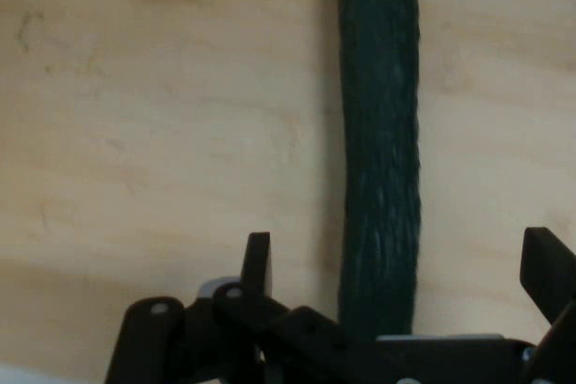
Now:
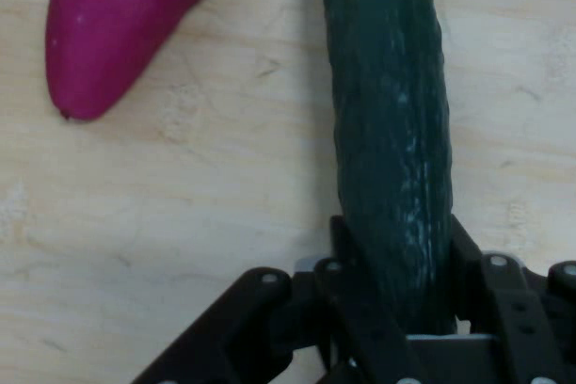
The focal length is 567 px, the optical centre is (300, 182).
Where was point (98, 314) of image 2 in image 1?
[149, 121]
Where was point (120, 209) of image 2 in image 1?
[164, 50]
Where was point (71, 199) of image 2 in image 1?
[127, 43]
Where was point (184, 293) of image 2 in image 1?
[210, 108]
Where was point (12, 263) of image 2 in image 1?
[86, 86]
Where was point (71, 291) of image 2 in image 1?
[129, 105]
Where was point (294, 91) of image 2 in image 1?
out of view
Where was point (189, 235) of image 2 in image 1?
[214, 70]
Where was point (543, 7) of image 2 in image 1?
out of view
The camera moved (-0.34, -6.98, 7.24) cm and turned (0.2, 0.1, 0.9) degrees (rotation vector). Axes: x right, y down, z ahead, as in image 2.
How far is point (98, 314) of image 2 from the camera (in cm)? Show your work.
Match in image 1: (149, 121)
Lens distortion: small
With the camera's turn undone = (149, 121) rotated by (-0.2, -0.1, -0.9) degrees = (147, 125)
Shift in y = 125 - 314 = -189 px
Pixels from centre = 125 - 182 = -57 px
Depth = (focal length * move down - pixels from centre * move ahead) / shift = (567 * (-6.98) - (-57) * 7.24) / (-189) = (-3957.66 - (-412.68)) / (-189) = -3544.98 / (-189) = 18.8 cm
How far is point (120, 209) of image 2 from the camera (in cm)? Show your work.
Match in image 1: (164, 50)
Lens distortion: small
With the camera's turn undone = (164, 50) rotated by (-0.2, -0.1, -0.9) degrees = (161, 54)
Shift in y = 54 - 209 = -155 px
Pixels from centre = 54 - 182 = -128 px
Depth = (focal length * move down - pixels from centre * move ahead) / shift = (567 * (-6.98) - (-128) * 7.24) / (-155) = (-3957.66 - (-926.72)) / (-155) = -3030.94 / (-155) = 19.6 cm
